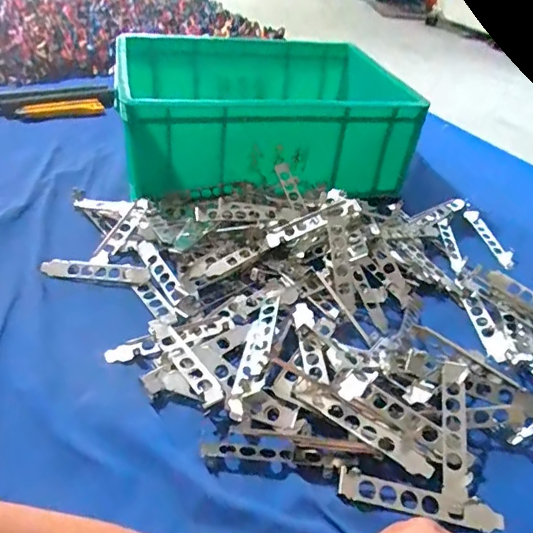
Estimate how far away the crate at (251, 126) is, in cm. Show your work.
Edge pixels: (115, 103), (429, 103)
Real span ≈ 47.8 cm
Apparent span = 429 − 115 = 314 px
Focal length ≈ 490 px
Distance = focal length × real span / apparent span = 490 × 47.8 / 314 = 74.6 cm
